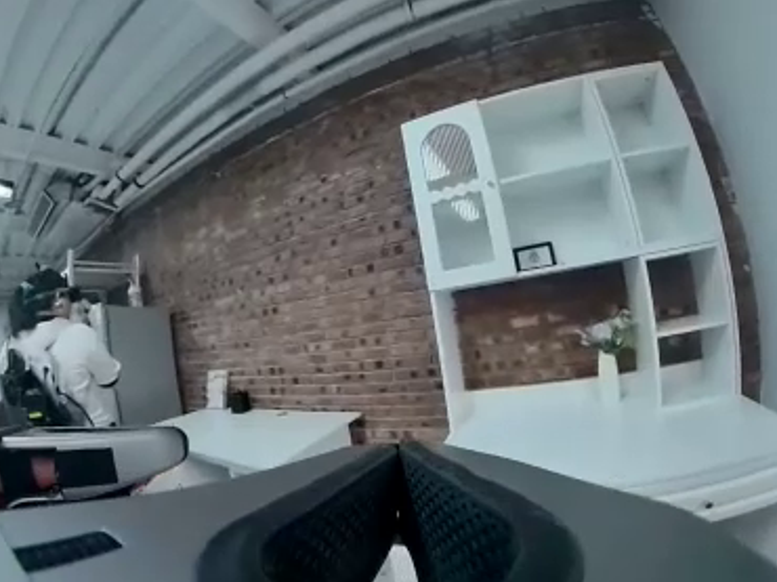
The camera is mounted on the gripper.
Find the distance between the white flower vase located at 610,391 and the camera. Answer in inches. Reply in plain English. 38.1 inches from the camera.
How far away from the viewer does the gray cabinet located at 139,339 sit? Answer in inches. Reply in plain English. Maybe 71.4 inches.
